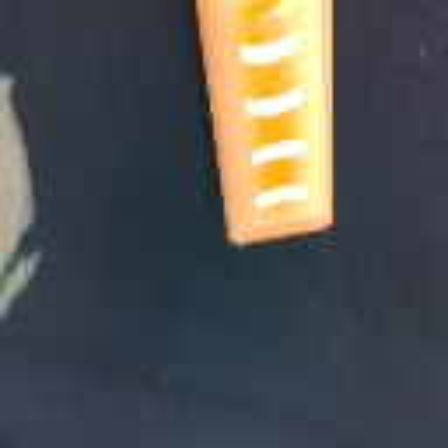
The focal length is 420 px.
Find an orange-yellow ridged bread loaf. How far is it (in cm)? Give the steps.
Location: (271, 64)
Edges: (215, 122), (330, 122)
Apparent span = 330 - 215 = 115 px
Physical span: about 4.1 cm
Depth = focal length * physical span / apparent span = 420 * 4.1 / 115 = 15.0 cm
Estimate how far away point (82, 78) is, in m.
0.168
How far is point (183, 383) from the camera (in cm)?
23.3
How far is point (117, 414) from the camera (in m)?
0.242
